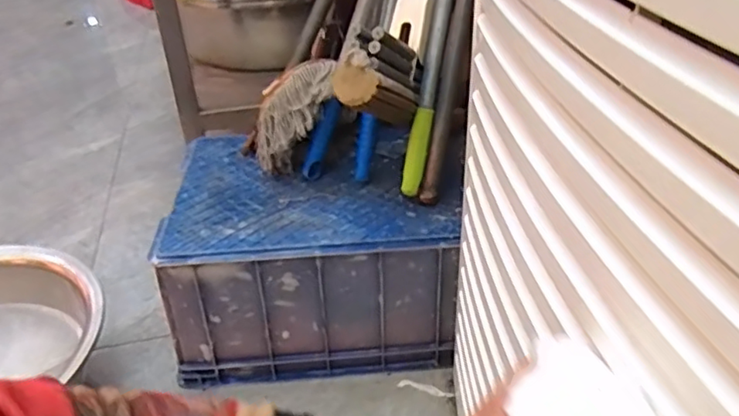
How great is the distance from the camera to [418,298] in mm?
833

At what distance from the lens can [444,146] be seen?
2.745ft

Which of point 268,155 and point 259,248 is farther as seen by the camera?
point 268,155

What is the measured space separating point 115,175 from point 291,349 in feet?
2.538

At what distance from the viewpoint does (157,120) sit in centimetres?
166.2

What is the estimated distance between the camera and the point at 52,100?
176.0cm

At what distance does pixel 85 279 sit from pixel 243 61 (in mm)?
723

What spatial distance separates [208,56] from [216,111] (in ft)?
0.756

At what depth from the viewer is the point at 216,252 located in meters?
0.771

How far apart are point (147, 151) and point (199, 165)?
61.8 cm

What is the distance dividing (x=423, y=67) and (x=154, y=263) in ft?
1.433

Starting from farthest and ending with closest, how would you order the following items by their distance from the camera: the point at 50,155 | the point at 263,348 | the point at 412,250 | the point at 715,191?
1. the point at 50,155
2. the point at 263,348
3. the point at 412,250
4. the point at 715,191

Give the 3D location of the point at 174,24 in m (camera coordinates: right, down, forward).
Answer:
(-0.371, -0.349, 1.150)

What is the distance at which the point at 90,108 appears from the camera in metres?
1.735

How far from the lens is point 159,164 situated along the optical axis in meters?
1.438

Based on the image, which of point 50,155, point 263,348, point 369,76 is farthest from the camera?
point 50,155

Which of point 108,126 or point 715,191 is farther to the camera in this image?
point 108,126

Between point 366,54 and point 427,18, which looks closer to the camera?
point 366,54

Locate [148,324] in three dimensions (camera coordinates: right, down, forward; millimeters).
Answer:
(-365, 192, 1001)

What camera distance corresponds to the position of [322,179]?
0.930 meters

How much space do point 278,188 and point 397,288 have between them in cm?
24.2

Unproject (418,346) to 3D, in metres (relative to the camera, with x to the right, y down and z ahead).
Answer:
(0.071, 0.200, 0.876)

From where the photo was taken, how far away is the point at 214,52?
4.531ft
